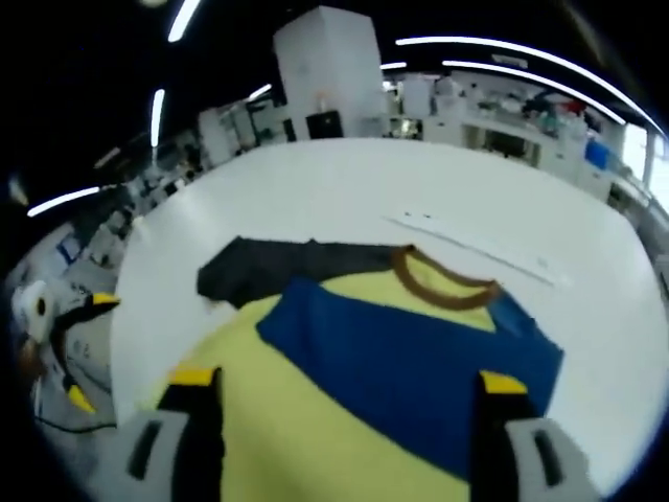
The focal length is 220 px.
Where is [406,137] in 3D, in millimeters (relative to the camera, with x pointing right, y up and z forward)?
(797, 1666, 2315)

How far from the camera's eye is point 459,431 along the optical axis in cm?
11.9

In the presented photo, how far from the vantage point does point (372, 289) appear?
0.802ft

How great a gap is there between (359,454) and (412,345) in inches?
4.23

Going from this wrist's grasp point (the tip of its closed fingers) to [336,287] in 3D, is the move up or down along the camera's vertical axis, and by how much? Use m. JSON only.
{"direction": "up", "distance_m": 0.035}

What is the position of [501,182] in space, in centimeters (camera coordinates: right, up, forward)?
(40.2, 22.2, 41.7)

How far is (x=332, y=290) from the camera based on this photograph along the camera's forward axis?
0.26m

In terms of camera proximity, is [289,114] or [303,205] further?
[289,114]

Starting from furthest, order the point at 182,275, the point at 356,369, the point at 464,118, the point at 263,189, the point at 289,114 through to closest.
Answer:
the point at 289,114 → the point at 464,118 → the point at 263,189 → the point at 182,275 → the point at 356,369

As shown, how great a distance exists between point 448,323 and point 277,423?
0.18m

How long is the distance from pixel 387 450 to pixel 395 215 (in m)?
0.33

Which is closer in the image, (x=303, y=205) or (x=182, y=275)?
(x=182, y=275)

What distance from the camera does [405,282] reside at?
0.790 ft

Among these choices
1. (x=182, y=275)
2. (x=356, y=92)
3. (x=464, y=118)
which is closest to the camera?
(x=182, y=275)

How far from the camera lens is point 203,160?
13.960 feet

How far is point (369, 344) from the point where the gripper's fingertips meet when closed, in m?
0.07

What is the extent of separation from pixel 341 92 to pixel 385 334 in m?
2.69

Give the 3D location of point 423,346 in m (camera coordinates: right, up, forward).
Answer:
(0.073, -0.070, 0.181)

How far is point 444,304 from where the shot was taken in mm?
209

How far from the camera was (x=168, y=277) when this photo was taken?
0.35 meters

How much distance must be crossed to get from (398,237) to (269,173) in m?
0.64

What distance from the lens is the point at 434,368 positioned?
6.43 inches

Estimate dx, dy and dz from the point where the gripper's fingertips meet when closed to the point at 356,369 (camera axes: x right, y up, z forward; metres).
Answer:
(0.001, -0.032, 0.051)

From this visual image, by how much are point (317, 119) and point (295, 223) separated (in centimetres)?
238.0

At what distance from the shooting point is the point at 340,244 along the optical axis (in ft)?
1.04

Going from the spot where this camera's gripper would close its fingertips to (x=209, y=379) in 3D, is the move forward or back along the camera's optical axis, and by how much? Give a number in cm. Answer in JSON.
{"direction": "back", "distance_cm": 5.3}

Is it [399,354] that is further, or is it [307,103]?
[307,103]
